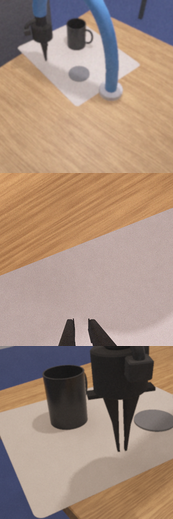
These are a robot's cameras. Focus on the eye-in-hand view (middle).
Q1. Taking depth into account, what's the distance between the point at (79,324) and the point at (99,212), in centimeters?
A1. approx. 7.5 cm

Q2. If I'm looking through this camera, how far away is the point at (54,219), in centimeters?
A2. approx. 16.4 cm

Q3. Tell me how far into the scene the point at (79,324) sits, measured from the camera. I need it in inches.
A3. approx. 6.7 in

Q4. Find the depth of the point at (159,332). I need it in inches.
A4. approx. 6.8 in

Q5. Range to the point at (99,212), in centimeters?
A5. approx. 16.5 cm

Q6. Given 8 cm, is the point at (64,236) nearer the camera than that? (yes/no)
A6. no

